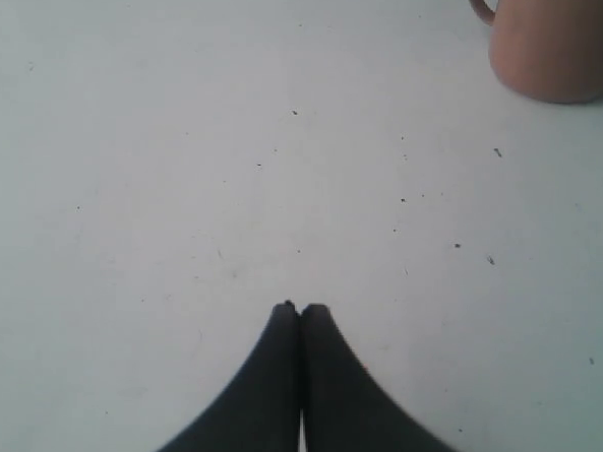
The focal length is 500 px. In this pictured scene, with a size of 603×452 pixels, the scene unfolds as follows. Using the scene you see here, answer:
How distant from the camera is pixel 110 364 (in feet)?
0.790

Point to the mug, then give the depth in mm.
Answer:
(553,42), 273 mm

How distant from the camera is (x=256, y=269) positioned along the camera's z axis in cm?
26.0

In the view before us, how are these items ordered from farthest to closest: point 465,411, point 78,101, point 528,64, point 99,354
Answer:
point 78,101 > point 528,64 > point 99,354 > point 465,411

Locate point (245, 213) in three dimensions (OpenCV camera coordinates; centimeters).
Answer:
(-3.2, -0.7, 28.5)

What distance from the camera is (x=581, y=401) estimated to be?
0.200 metres

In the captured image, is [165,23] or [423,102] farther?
[165,23]

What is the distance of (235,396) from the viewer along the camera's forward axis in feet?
0.258

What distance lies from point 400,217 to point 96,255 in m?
0.170

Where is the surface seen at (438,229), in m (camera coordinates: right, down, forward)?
(0.070, 0.001, 0.259)

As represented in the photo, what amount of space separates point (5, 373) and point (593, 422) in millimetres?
259

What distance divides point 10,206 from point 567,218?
1.059ft

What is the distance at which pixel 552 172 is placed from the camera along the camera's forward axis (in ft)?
0.892

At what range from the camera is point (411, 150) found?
29.6 centimetres

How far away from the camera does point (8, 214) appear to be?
313 millimetres

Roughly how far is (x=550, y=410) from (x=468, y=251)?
3.06 inches

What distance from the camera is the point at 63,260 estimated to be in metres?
0.284

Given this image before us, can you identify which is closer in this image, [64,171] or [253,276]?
[253,276]
